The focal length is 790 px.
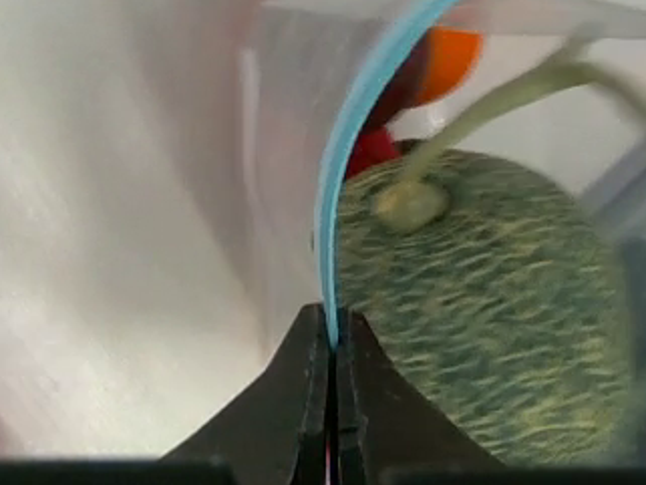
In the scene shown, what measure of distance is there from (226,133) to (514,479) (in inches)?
13.20

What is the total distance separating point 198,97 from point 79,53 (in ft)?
0.178

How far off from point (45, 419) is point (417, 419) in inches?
11.01

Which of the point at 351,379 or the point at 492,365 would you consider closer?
the point at 351,379

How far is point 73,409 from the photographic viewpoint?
0.339 m

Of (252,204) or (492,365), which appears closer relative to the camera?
(492,365)

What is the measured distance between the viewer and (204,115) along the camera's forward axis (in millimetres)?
352

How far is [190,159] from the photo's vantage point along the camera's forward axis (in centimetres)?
35.2

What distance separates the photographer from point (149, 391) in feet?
1.170

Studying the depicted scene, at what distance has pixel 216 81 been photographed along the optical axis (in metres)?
0.354

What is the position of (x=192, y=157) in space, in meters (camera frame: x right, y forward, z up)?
(-0.058, 0.352, 0.038)

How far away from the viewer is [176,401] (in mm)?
364

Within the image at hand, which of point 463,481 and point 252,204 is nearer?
point 463,481

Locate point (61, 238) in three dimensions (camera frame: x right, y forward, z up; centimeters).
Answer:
(-10.8, 32.7, 0.2)

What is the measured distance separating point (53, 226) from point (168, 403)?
9.7 centimetres

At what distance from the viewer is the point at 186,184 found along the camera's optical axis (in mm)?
353

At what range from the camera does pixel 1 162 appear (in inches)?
12.23
